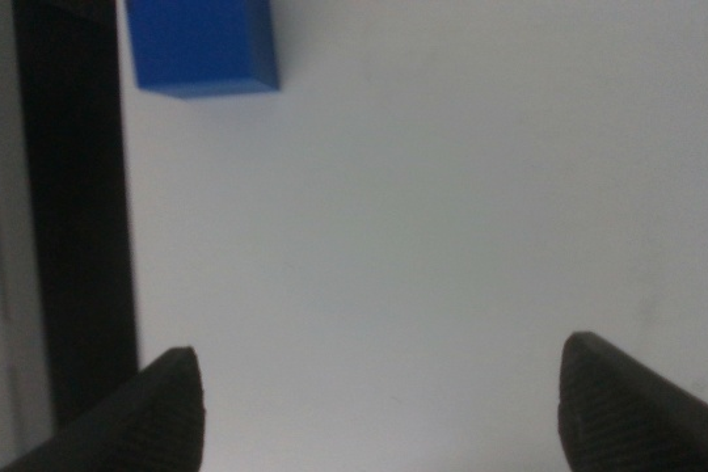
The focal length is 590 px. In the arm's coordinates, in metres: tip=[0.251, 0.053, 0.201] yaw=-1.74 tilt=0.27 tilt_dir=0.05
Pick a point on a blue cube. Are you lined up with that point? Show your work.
Blue cube: pixel (199, 47)
Going straight down, the gripper lands at: (397, 259)
Error right in the picture ≈ -0.076 m
Error up in the picture ≈ 0.097 m
Picture right, in the arm's axes = (cos(yaw), sin(yaw)) = (cos(-1.74), sin(-1.74)) = (-0.168, -0.986)
Picture up, in the arm's axes = (-sin(yaw), cos(yaw)) = (0.986, -0.168)
Move = error right * picture right + error up * picture up = -0.076 * (-0.168, -0.986) + 0.097 * (0.986, -0.168) = (0.108, 0.059) m
New position = tip + move = (0.251, 0.053) + (0.108, 0.059) = (0.359, 0.112) m
Length of the move = sqrt(0.108^2 + 0.059^2) = 0.123 m
Lined up (within 0.02 m)? 0.123 >= 0.02, so no
